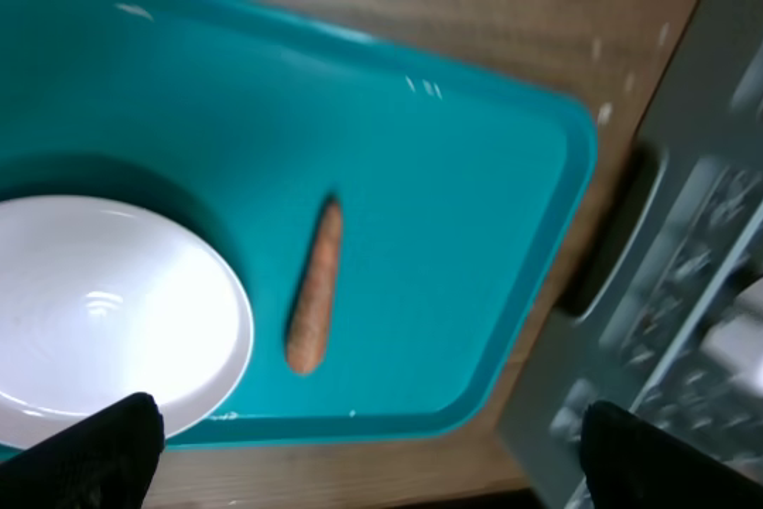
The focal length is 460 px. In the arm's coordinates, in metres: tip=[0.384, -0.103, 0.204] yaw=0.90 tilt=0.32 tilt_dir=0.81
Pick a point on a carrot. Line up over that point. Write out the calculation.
Carrot: at (310, 323)
Going straight down, the gripper lands at: (261, 156)
Gap right in the image ≈ 0.019 m
Gap up in the image ≈ -0.108 m
Image right, in the arm's axes = (cos(yaw), sin(yaw)) = (cos(0.90), sin(0.90)) = (0.622, 0.783)
Image up, in the arm's axes = (-sin(yaw), cos(yaw)) = (-0.783, 0.622)
Move = gap right × image right + gap up × image up = 0.019 × (0.622, 0.783) + (-0.108) × (-0.783, 0.622) = (0.096, -0.052) m
New position = tip + move = (0.384, -0.103) + (0.096, -0.052) = (0.480, -0.155) m
Distance to move = √(0.096² + (-0.052)²) = 0.109 m
Lined up before moving (within 0.02 m)? 0.109 ≥ 0.02, so no
